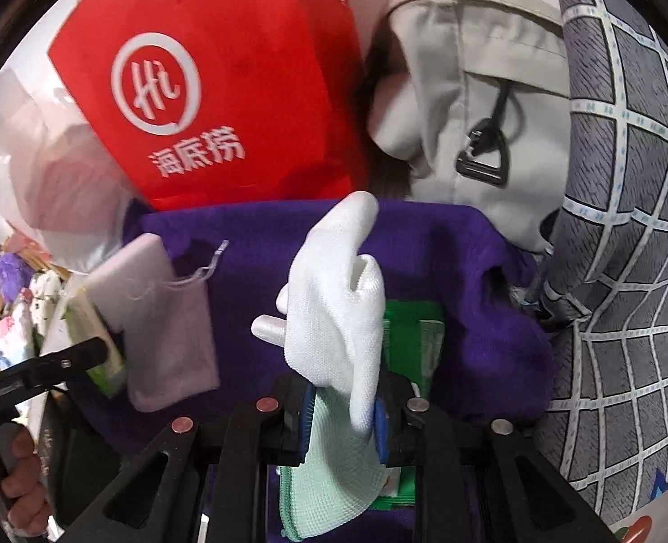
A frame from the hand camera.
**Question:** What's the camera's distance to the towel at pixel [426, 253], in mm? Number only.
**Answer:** 170

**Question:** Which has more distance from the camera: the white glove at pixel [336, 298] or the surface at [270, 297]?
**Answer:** surface at [270, 297]

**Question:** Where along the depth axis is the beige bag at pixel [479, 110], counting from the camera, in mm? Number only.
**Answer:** 122

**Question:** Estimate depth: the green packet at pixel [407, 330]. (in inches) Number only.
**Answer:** 6.1

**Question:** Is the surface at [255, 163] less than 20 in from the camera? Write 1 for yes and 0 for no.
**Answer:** 1

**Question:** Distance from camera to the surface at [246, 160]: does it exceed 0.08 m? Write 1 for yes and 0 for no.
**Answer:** 1

